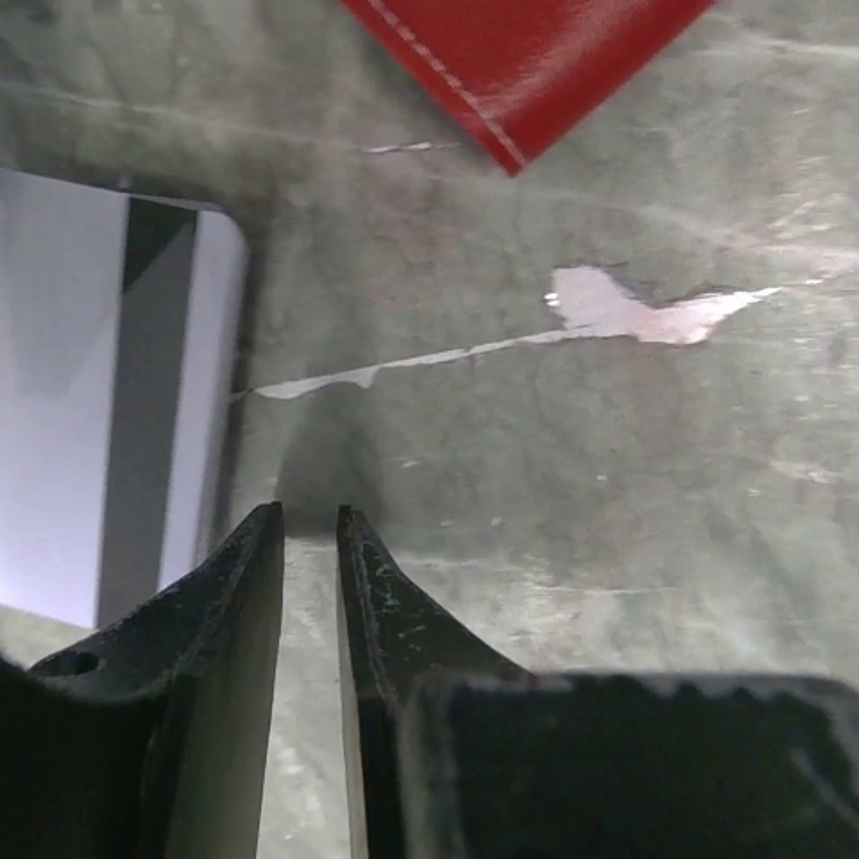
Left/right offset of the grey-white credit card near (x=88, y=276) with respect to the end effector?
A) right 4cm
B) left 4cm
B
